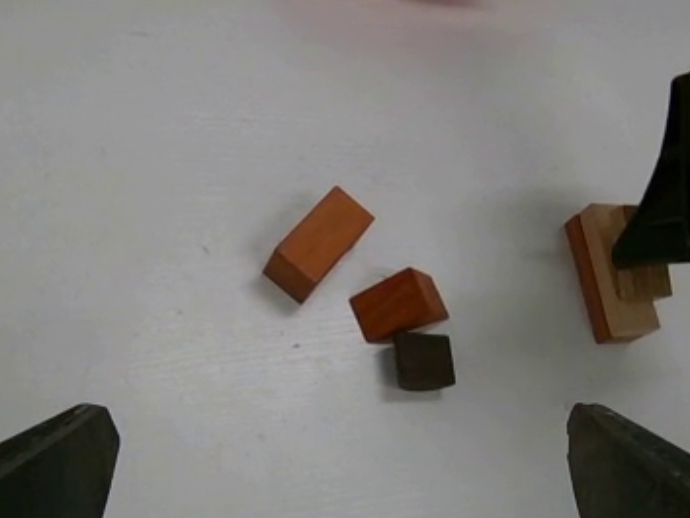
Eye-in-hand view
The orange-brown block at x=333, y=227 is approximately 0.029 meters in width.
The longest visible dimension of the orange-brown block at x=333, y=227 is 0.065 meters.
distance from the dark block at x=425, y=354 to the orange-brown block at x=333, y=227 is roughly 0.088 meters
